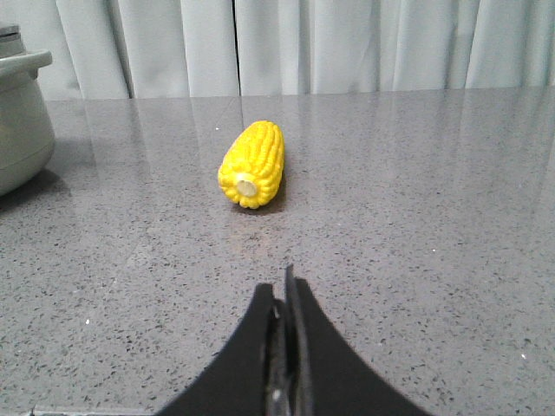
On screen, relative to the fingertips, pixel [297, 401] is lower.
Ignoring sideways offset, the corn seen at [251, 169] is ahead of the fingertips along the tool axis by 0.22 m.
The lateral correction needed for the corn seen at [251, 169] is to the left.
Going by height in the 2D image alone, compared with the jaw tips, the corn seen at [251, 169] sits higher.
